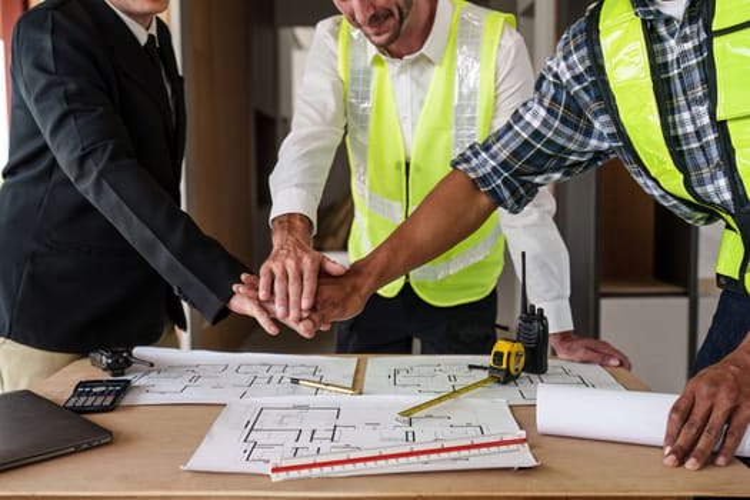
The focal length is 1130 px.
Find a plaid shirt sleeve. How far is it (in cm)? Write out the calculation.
Position in the image: (545, 132)
Edge pixels: (493, 199), (587, 53)
Apparent size = √((587 − 493)² + (199 − 53)²) = 174 px
Actual size ≈ 25.8 cm
Depth = focal length × actual size / apparent size = 1130 × 25.8 / 174 = 167.6 cm
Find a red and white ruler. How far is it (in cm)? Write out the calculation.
Position in the image: (393, 456)
Edge pixels: (270, 473), (525, 439)
Apparent size = √((525 − 270)² + (473 − 439)²) = 257 px
Actual size ≈ 29.3 cm
Depth = focal length × actual size / apparent size = 1130 × 29.3 / 257 = 128.8 cm
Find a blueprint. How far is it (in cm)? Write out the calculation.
Position in the image: (350, 430)
Edge pixels: (205, 439), (516, 427)
Apparent size = √((516 − 205)² + (439 − 427)²) = 311 px
Actual size ≈ 38.4 cm
Depth = focal length × actual size / apparent size = 1130 × 38.4 / 311 = 139.5 cm
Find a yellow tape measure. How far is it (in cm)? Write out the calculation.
Position in the image: (497, 370)
Edge pixels: (399, 420), (525, 350)
Apparent size = √((525 − 399)² + (420 − 350)²) = 144 px
Actual size ≈ 20.2 cm
Depth = focal length × actual size / apparent size = 1130 × 20.2 / 144 = 158.5 cm
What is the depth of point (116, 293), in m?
1.787
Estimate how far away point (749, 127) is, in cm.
140.7
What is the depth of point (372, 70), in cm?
206.5
